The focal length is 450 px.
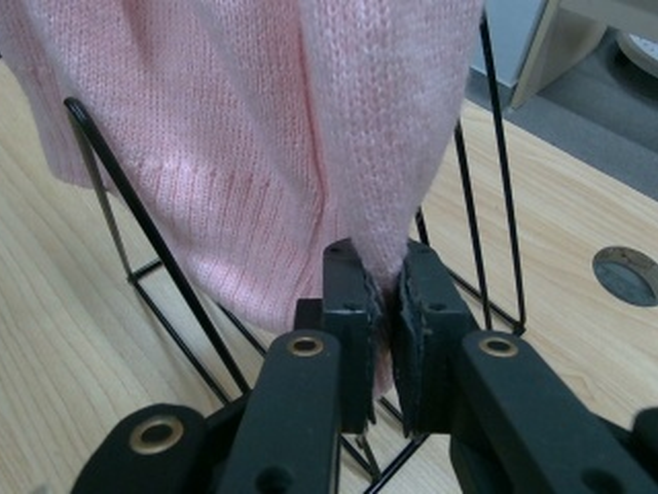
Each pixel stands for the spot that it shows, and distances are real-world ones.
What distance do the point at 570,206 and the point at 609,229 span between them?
0.102 feet

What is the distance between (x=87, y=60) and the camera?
0.10 m

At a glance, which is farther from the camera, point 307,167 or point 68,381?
point 68,381

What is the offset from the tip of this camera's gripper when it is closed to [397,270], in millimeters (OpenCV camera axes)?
(3, -1, -18)

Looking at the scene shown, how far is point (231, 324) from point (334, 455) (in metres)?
0.23

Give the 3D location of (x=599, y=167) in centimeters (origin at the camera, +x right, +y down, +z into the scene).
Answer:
(75.6, -22.2, 122.6)

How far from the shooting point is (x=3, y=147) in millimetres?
367

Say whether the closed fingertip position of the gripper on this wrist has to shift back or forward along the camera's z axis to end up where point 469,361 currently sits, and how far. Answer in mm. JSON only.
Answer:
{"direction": "back", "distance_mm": 46}

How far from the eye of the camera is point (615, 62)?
61.67 inches

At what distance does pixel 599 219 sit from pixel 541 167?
0.203 feet

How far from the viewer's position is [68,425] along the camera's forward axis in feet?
0.76

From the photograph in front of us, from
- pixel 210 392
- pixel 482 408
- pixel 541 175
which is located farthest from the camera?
pixel 541 175

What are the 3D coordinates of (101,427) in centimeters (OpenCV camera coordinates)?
(-11.7, 9.3, 23.1)

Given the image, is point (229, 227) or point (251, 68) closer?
point (251, 68)

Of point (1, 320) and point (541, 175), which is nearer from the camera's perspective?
point (1, 320)

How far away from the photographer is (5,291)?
282 millimetres

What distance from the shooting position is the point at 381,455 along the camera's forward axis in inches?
8.81

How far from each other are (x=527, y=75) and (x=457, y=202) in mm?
1189

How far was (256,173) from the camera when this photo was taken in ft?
0.41

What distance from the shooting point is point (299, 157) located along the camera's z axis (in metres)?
0.12

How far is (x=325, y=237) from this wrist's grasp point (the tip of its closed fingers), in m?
0.02

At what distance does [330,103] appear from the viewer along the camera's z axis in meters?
0.08

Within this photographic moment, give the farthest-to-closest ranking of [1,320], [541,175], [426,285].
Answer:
1. [541,175]
2. [1,320]
3. [426,285]

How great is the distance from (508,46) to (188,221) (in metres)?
1.40

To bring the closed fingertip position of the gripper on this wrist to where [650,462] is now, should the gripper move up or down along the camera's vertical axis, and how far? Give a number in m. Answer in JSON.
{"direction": "down", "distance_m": 0.019}

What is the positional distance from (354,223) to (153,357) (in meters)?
0.21

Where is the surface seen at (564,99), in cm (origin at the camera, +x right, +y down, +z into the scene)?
(76.6, -47.8, 142.7)
